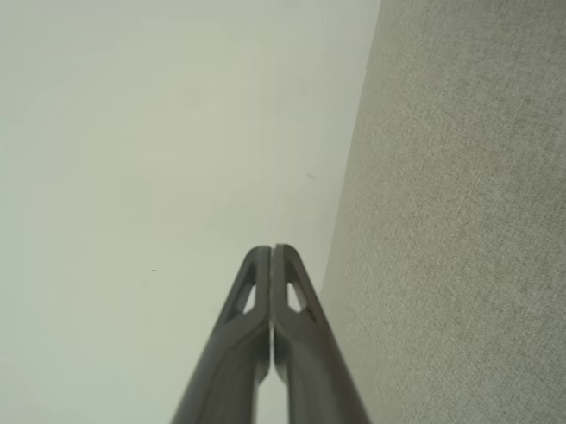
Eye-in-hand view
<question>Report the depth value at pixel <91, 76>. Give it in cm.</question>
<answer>45.3 cm</answer>
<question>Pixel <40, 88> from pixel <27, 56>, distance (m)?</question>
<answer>0.032 m</answer>
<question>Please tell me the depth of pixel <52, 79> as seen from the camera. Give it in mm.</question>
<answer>446 mm</answer>
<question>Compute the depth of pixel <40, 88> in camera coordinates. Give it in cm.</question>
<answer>44.6 cm</answer>
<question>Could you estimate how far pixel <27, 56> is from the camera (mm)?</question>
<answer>437 mm</answer>
